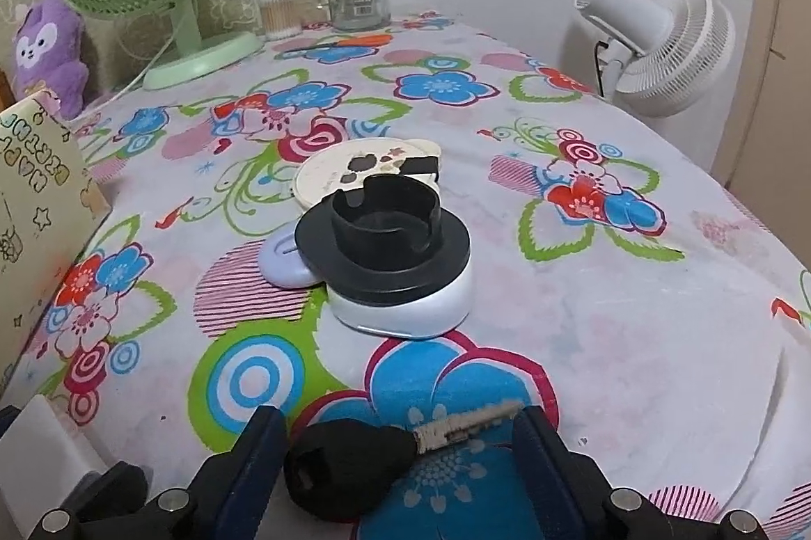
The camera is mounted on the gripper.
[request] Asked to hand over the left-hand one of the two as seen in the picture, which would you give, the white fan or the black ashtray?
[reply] the black ashtray
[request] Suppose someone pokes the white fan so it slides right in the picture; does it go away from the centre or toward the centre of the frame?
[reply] away from the centre
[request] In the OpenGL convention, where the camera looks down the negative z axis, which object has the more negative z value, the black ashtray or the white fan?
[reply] the white fan
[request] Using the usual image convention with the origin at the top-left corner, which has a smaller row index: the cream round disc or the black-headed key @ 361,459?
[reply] the cream round disc
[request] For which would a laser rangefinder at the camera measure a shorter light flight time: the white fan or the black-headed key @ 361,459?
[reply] the black-headed key
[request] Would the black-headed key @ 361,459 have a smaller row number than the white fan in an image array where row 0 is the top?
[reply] no
